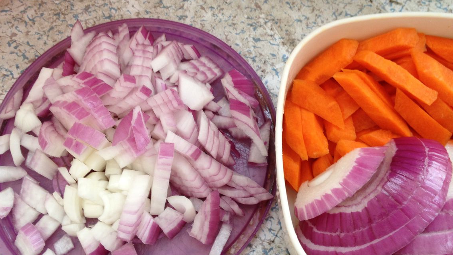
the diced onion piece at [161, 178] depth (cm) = 30.7
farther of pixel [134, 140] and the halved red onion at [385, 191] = pixel [134, 140]
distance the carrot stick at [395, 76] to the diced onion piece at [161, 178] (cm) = 13.5
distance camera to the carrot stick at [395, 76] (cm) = 27.9
